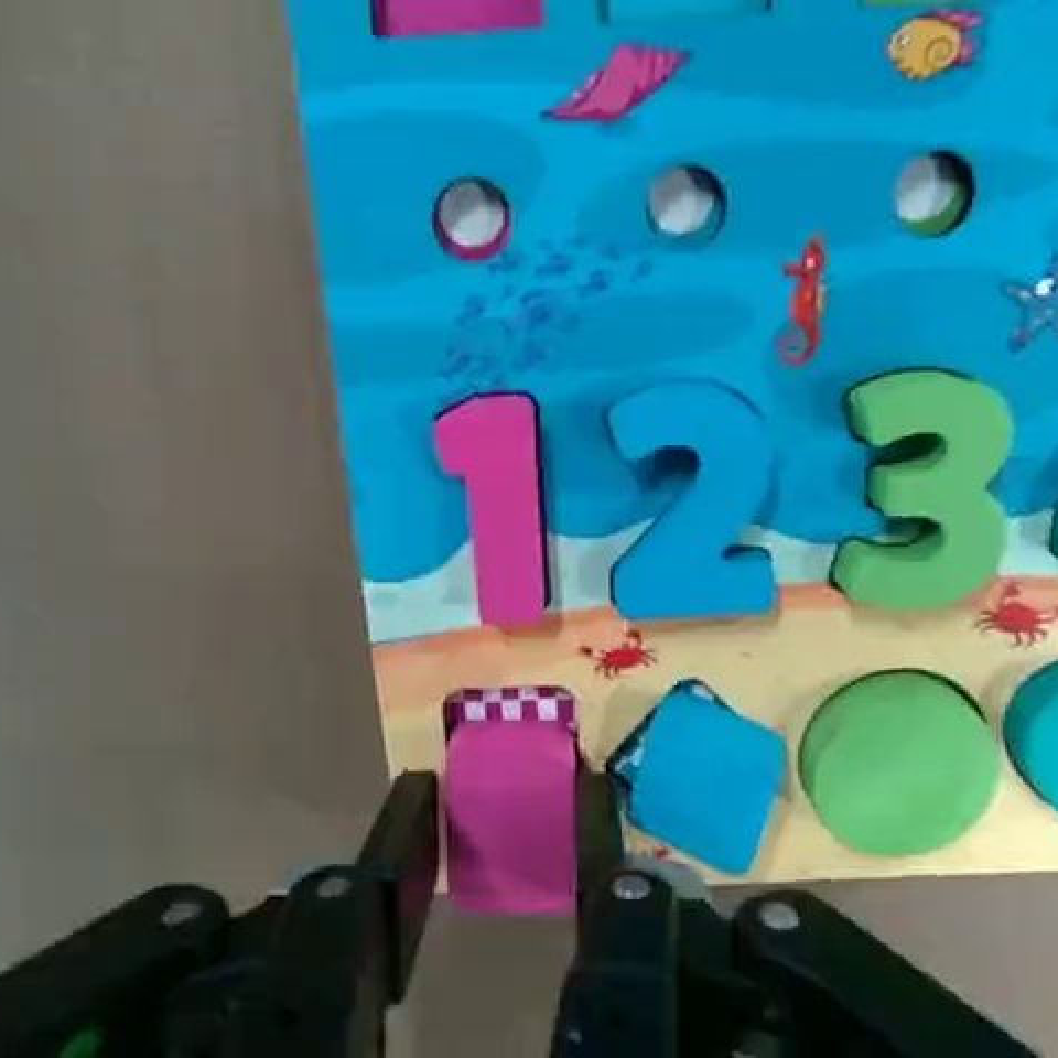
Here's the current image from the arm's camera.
Jaw opening for the blue square at (708,774)?
1) 1.1 in
2) 0.6 in
1
What's the depth of the blue square at (708,774) in this frame?
1) 6.1 in
2) 4.0 in
1
